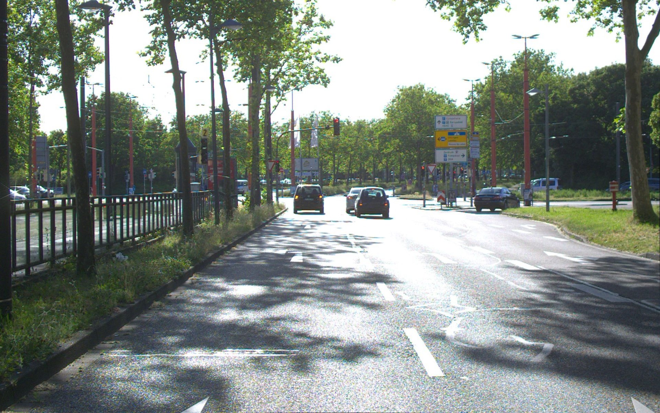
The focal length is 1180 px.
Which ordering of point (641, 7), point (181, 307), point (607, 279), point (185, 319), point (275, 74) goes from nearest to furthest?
point (185, 319)
point (181, 307)
point (607, 279)
point (641, 7)
point (275, 74)

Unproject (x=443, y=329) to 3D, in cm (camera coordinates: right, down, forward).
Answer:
(124, 136, 1264)

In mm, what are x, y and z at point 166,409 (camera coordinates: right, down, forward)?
(-1109, 1417, 8113)

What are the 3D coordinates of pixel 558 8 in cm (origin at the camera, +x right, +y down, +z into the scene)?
(789, -659, 4028)

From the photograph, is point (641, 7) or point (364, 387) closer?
point (364, 387)

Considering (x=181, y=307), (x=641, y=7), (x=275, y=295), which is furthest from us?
(x=641, y=7)

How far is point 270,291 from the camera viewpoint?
16.9m

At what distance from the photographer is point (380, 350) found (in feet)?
36.0

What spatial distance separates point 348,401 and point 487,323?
5081 mm

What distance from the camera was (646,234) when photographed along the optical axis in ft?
104

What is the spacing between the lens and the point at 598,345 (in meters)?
11.5

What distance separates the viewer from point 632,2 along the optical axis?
40414 millimetres

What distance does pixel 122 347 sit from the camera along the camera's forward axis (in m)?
11.2

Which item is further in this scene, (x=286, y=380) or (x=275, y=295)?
(x=275, y=295)

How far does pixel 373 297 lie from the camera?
16161 mm

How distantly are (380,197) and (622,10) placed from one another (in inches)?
823

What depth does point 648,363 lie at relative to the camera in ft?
34.0

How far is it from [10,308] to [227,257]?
515 inches

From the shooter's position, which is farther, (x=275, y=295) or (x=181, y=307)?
(x=275, y=295)

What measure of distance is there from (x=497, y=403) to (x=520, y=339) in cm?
348

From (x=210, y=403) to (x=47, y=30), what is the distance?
176 ft

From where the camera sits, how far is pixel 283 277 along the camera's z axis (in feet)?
63.6

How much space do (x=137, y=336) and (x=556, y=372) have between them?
442 centimetres
